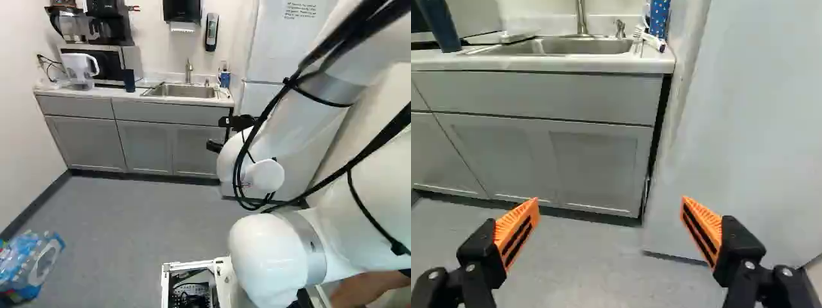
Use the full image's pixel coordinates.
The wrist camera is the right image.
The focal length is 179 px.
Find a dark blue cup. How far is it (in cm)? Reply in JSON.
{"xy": [441, 25], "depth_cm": 60.1}
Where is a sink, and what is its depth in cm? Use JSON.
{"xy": [561, 46], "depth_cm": 89.9}
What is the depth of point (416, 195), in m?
1.17
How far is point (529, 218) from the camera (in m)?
0.16
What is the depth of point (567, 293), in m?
0.74
